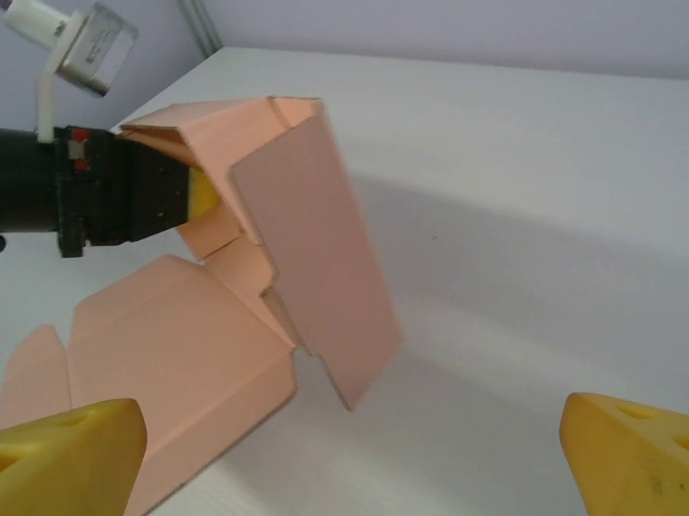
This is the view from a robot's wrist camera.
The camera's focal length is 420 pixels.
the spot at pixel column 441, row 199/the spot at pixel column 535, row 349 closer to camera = The spot at pixel column 535, row 349
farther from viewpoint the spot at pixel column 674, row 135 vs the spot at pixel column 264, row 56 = The spot at pixel column 264, row 56
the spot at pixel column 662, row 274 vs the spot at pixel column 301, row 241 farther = The spot at pixel column 662, row 274
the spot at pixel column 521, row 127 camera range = 454 millimeters
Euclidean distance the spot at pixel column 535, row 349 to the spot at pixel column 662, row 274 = 115 millimeters
